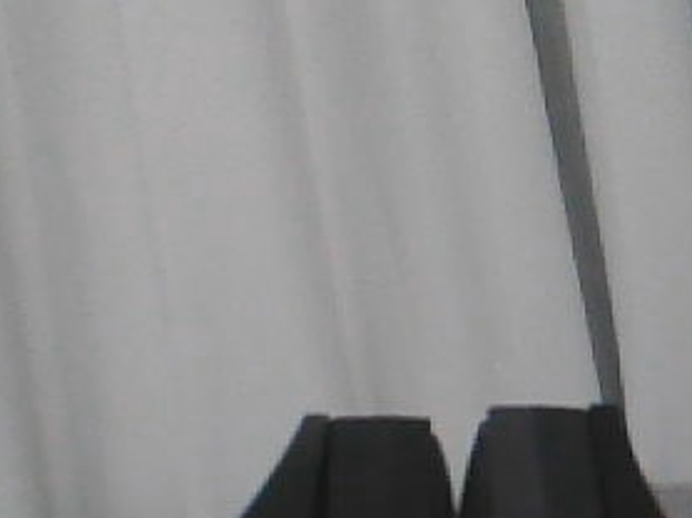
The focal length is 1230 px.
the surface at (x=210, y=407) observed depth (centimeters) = 81.5
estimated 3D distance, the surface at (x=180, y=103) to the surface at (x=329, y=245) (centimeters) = 13.3
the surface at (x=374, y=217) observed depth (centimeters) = 80.3
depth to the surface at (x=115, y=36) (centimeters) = 79.1
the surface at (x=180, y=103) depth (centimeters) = 77.7
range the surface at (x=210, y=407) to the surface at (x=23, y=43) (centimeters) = 26.5
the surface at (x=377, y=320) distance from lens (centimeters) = 81.9
